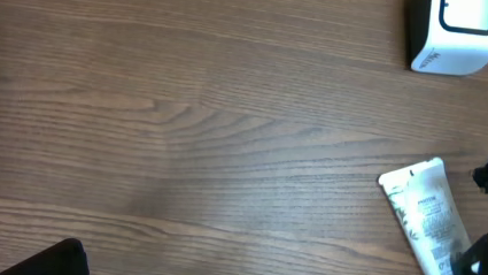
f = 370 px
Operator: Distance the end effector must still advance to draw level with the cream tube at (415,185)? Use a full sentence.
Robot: Depth-wise, along the approach, the cream tube at (415,185) lies in front of the fingers by 279 mm.
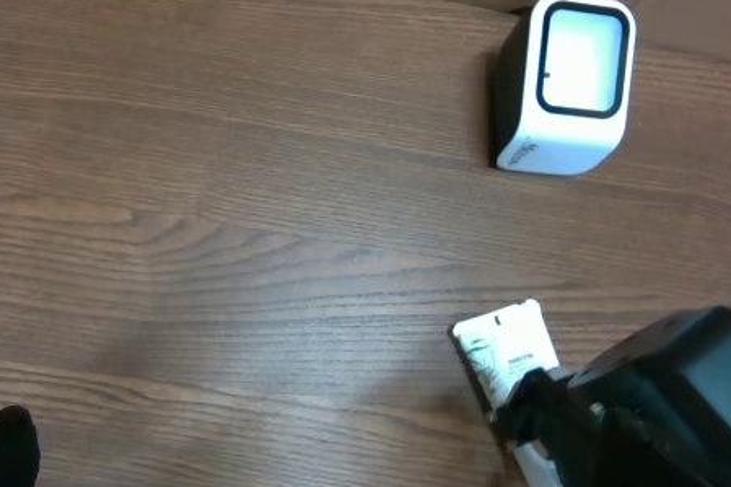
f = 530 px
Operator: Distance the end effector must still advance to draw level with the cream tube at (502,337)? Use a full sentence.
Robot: Depth-wise, along the approach, the cream tube at (502,337) lies in front of the fingers by 273 mm.
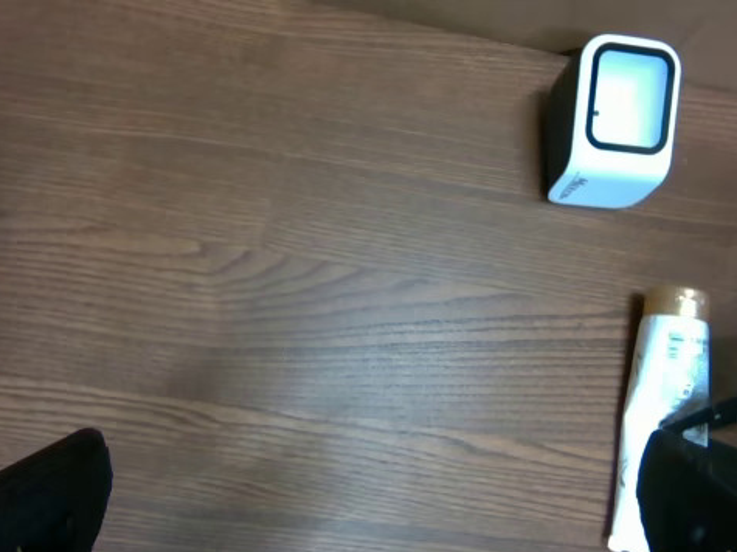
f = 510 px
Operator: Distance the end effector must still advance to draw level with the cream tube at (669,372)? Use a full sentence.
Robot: Depth-wise, along the approach, the cream tube at (669,372) lies in front of the fingers by 256 mm.
